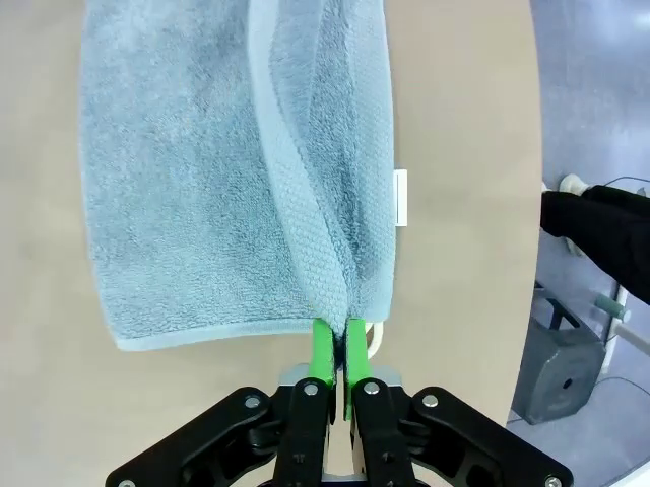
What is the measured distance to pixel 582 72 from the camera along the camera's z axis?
1.030 meters

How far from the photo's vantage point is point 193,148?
0.537 ft

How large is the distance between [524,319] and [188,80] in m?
0.249

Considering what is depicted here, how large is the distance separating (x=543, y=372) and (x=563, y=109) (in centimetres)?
91.3

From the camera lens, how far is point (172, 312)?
0.190m

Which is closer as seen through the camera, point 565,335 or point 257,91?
point 257,91

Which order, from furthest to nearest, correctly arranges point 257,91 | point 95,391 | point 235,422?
point 95,391 → point 257,91 → point 235,422

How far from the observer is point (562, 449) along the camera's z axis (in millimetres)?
1507

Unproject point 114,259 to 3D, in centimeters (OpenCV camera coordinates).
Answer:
(-11.7, 0.5, 18.1)

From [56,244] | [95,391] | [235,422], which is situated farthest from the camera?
[95,391]

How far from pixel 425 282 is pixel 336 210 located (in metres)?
0.077

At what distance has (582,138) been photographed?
1093 mm

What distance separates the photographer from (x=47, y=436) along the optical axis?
0.717 feet

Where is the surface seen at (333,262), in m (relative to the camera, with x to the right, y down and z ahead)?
(0.003, 0.005, 0.152)

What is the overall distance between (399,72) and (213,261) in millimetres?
140

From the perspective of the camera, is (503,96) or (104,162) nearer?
(104,162)

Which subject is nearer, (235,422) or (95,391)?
(235,422)

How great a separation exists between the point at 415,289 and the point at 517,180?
91 millimetres

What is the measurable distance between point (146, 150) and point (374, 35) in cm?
12.9

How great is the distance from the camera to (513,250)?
21.0cm

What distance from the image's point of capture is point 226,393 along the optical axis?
21.6 cm

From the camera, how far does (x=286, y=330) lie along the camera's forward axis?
0.610 feet

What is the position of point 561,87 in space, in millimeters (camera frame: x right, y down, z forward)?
(848, -589, 1042)
